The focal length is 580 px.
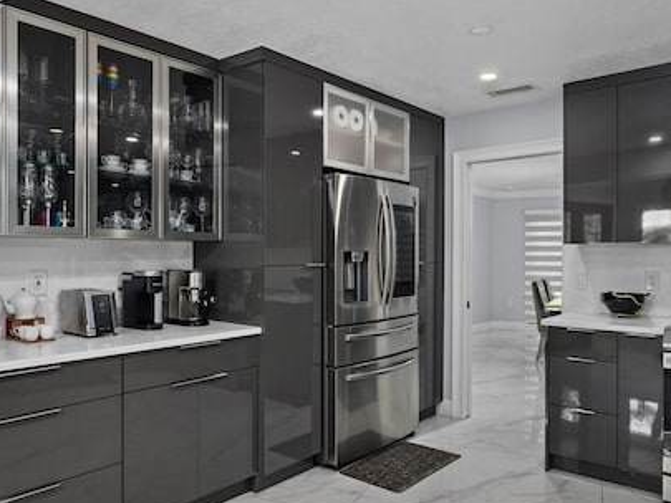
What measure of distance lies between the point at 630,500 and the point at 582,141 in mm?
2130

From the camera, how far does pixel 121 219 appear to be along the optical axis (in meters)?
2.95

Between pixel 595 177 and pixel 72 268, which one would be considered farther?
pixel 595 177

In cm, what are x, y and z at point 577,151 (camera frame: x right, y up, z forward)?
(155, 64, 368)

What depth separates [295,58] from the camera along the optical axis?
3.34 meters

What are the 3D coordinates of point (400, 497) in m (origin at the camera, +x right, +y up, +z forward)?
(0.35, -1.34, 3.12)

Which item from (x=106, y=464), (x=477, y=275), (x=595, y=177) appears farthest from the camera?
(x=477, y=275)

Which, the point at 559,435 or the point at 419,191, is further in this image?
the point at 419,191

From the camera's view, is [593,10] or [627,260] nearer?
[593,10]

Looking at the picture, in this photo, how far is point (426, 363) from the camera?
4450 mm

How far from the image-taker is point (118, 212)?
294 cm

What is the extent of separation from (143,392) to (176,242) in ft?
3.63

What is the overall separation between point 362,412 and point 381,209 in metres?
1.32

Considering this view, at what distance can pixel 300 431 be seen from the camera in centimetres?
338

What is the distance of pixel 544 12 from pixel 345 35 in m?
0.97

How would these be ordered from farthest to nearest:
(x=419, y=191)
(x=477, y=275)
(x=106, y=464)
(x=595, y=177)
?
(x=477, y=275) > (x=419, y=191) > (x=595, y=177) > (x=106, y=464)

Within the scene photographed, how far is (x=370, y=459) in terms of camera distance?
3671 millimetres

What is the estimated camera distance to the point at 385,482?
10.9ft

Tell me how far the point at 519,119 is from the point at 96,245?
301cm

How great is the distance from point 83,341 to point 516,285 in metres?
8.22

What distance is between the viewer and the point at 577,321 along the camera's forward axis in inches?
133

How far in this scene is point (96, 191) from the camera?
9.27 ft

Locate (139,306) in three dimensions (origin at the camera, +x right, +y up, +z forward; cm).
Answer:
(-104, -29, 310)
